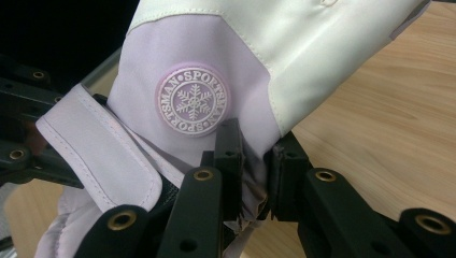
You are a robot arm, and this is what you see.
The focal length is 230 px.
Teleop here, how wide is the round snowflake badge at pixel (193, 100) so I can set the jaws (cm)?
2.7 centimeters

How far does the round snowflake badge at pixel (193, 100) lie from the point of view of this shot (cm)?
9.4 centimeters

